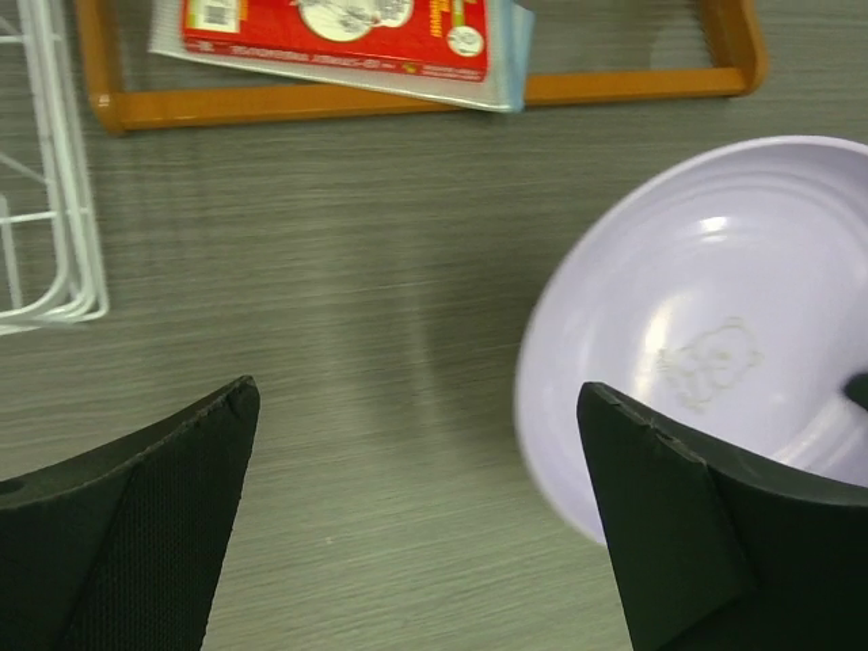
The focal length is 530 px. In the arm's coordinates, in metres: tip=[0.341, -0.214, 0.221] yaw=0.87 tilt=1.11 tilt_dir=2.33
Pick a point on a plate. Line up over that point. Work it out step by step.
Plate: at (712, 299)
Spot straight below the gripper: (355, 423)
Error right in the image: about 0.145 m
Error up in the image: about 0.050 m
Image right, in the arm's axes = (cos(yaw), sin(yaw)) = (cos(0.87), sin(0.87)) = (0.645, 0.764)
Image up, in the arm's axes = (-sin(yaw), cos(yaw)) = (-0.764, 0.645)
Move = error right * image right + error up * image up = 0.145 * (0.645, 0.764) + 0.050 * (-0.764, 0.645) = (0.055, 0.143) m
New position = tip + move = (0.341, -0.214) + (0.055, 0.143) = (0.396, -0.071) m
Distance to move = sqrt(0.055^2 + 0.143^2) = 0.153 m
Lined up before the move (within 0.02 m)? 0.153 >= 0.02, so no
